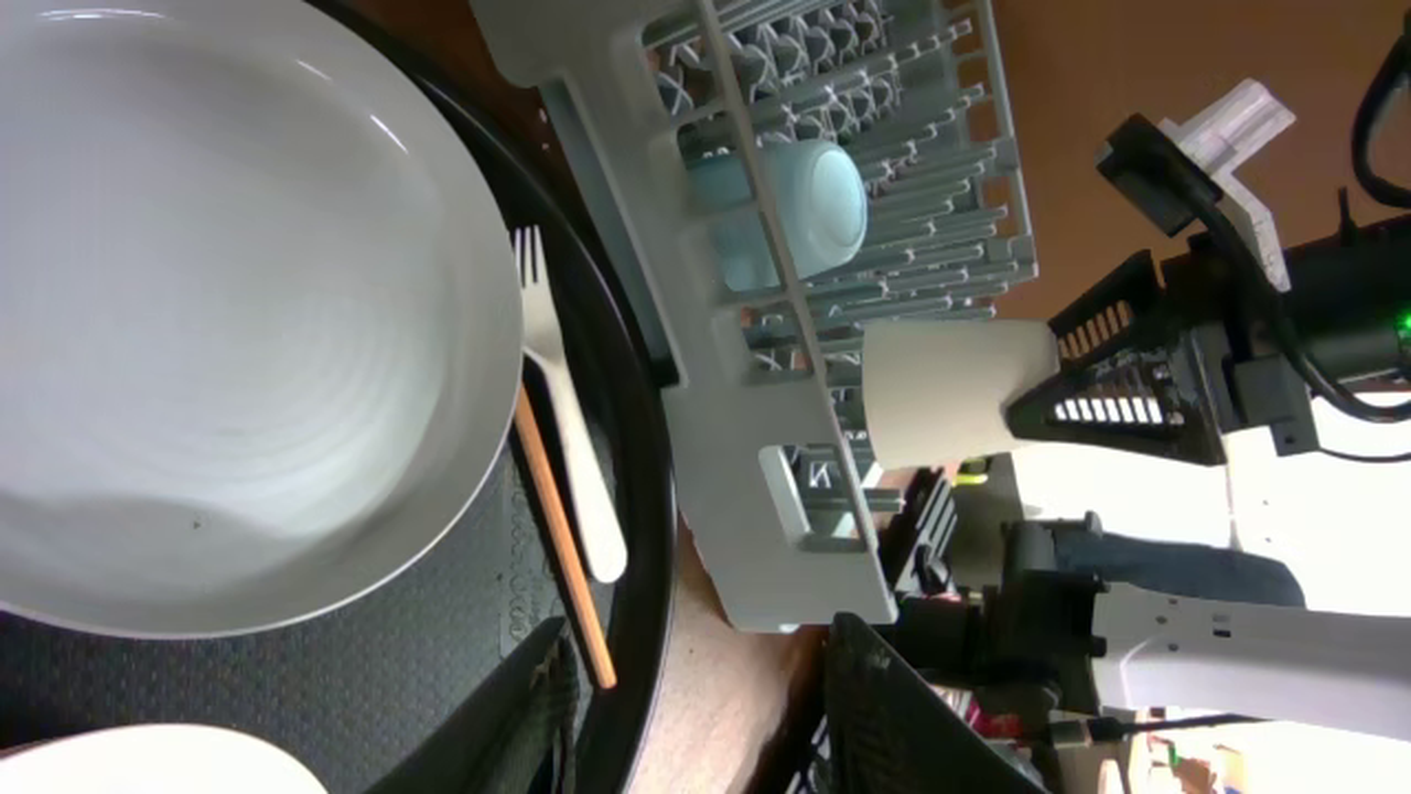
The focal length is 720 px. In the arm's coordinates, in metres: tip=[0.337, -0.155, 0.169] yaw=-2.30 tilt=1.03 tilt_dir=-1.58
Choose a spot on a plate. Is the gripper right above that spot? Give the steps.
Plate: pixel (261, 285)
Spot straight below the gripper: (217, 566)
Offset right in the picture ~ 0.004 m
Offset up in the picture ~ 0.085 m
Picture right, in the arm's axes = (cos(yaw), sin(yaw)) = (cos(-2.30), sin(-2.30)) = (-0.666, -0.746)
Picture up, in the arm's axes = (-sin(yaw), cos(yaw)) = (0.746, -0.666)
Move = offset right * picture right + offset up * picture up = 0.004 * (-0.666, -0.746) + 0.085 * (0.746, -0.666) = (0.061, -0.060) m
Target = tip + move = (0.337, -0.155) + (0.061, -0.060) = (0.398, -0.215) m
Length of the move = sqrt(0.061**2 + (-0.060)**2) = 0.086 m
Lined up (within 0.02 m)? 0.086 >= 0.02, so no
